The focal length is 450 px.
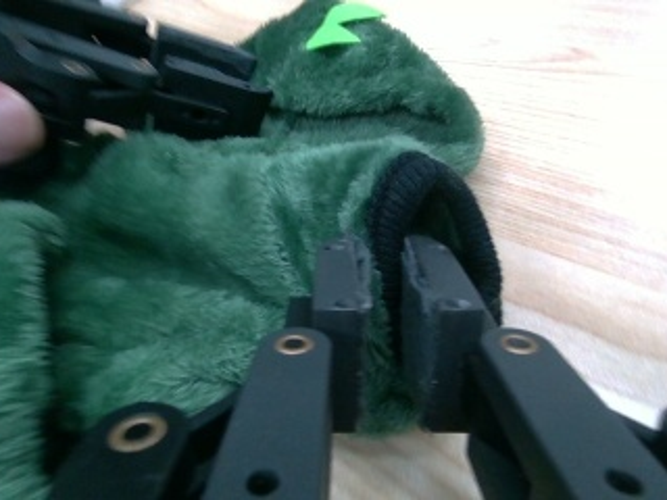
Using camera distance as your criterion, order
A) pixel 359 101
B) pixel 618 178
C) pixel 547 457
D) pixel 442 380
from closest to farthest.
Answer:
pixel 547 457 < pixel 442 380 < pixel 618 178 < pixel 359 101

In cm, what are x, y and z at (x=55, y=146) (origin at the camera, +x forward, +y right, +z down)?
(13.4, -8.1, -3.0)

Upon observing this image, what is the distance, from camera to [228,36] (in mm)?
240

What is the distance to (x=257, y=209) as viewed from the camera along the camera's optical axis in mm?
107

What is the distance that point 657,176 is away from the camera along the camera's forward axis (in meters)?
0.132

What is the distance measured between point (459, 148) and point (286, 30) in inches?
3.80

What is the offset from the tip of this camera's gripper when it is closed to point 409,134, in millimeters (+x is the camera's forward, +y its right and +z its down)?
(39, 14, -45)

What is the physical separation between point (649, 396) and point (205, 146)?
141 millimetres

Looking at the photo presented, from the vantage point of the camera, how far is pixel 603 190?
0.134 metres

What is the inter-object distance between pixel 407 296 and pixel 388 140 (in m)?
0.042

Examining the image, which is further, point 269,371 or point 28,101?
point 28,101

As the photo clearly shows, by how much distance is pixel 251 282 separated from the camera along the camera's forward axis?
106 millimetres

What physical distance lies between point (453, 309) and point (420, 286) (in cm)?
1.0

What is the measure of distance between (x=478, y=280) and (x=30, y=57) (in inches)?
4.82

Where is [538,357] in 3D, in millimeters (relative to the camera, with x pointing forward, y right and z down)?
(65, 30, 16)

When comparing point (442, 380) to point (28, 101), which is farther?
point (28, 101)

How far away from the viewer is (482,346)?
0.226 ft

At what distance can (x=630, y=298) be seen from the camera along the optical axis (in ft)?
0.373

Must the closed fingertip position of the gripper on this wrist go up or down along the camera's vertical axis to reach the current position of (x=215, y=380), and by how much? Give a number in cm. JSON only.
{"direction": "down", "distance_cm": 2.1}

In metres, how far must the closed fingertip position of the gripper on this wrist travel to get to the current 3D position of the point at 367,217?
0.019

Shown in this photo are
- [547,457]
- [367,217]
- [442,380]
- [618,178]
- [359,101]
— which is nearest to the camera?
[547,457]

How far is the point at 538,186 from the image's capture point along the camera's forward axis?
14.0cm

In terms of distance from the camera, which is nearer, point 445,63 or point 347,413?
point 347,413

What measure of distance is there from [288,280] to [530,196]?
8.3 cm

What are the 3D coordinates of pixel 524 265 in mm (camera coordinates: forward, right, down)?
(126, 53, 4)

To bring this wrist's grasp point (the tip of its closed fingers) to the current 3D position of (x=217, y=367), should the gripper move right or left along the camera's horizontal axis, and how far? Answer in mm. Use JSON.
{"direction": "left", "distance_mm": 36}

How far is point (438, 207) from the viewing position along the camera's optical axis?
103 millimetres
